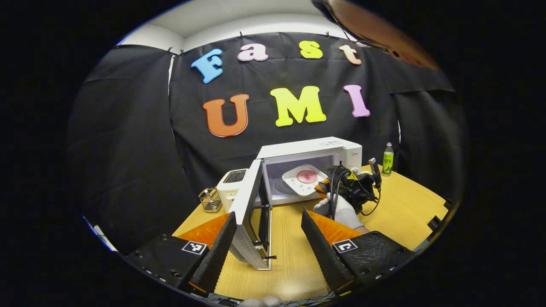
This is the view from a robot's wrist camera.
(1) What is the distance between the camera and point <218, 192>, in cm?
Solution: 44.3 centimetres
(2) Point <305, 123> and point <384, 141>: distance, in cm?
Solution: 66.8 centimetres
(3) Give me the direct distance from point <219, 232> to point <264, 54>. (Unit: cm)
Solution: 109.3 centimetres
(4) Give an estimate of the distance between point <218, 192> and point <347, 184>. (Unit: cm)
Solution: 40.9 centimetres
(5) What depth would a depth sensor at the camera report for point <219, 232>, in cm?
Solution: 9.9 centimetres
